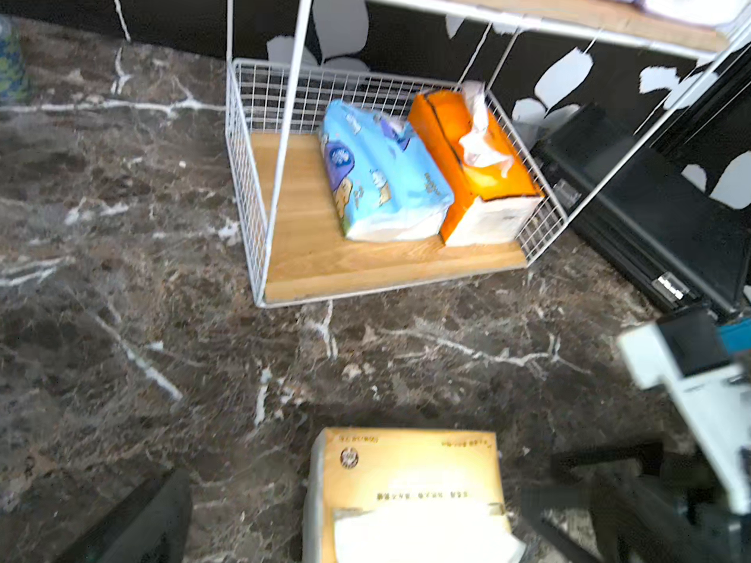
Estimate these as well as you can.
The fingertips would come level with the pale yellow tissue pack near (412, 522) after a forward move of 8 cm.
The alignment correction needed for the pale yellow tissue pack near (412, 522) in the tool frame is 1 cm right and 14 cm down.
